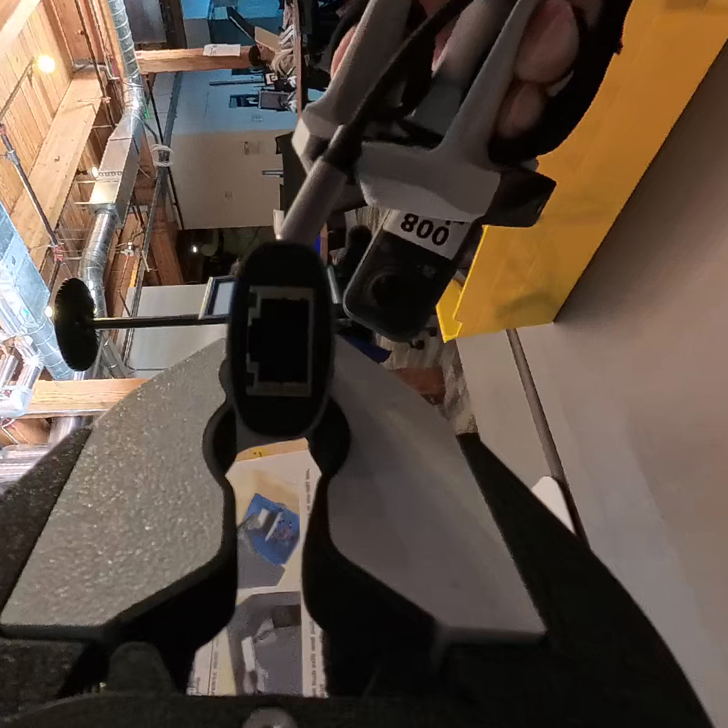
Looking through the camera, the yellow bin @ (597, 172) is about 0.40 m away.
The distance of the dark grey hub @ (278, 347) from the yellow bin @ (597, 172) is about 0.38 m.
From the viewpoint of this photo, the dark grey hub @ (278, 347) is 0.07 m away.
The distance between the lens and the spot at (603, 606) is 0.07 m.
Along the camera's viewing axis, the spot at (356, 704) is 0.05 m out.
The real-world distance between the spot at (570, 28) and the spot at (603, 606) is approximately 0.14 m.
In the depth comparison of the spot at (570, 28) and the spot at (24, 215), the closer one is the spot at (570, 28).
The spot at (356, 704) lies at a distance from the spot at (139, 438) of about 0.06 m.
